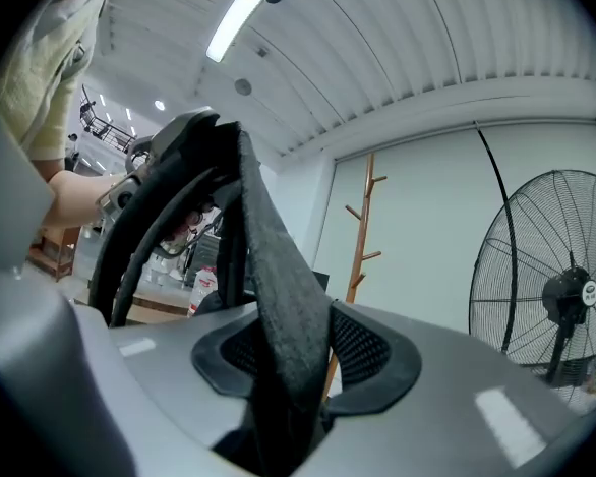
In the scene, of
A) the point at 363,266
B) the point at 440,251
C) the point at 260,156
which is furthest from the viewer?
the point at 260,156

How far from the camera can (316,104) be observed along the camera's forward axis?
4.952 ft

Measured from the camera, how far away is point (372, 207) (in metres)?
1.409

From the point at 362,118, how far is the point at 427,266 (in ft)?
5.906

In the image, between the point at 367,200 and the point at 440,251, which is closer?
the point at 367,200

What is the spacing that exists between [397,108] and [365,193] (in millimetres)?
1516

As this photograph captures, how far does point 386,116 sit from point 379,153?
0.438 m

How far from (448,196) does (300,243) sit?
1.480 metres

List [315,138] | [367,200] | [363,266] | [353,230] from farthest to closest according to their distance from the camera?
[315,138], [353,230], [363,266], [367,200]

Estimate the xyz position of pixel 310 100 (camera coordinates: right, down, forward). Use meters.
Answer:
(0.134, -1.708, 1.473)

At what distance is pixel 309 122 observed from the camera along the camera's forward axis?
183.8 cm

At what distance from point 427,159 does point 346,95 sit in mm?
1165

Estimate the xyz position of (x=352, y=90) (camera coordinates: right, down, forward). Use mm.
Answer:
(587, -1660, 1210)

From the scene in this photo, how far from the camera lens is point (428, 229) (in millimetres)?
974

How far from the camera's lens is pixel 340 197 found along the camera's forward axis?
1773 millimetres

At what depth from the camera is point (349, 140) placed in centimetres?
166.2

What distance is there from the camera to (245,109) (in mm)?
1817

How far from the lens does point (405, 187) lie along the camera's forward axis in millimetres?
1203

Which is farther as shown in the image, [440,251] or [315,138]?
[315,138]

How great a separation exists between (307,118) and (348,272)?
2062 mm

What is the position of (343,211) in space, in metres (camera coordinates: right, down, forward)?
(0.516, -0.312, 1.674)

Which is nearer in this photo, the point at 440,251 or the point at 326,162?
the point at 440,251

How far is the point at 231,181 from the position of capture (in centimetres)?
10.6
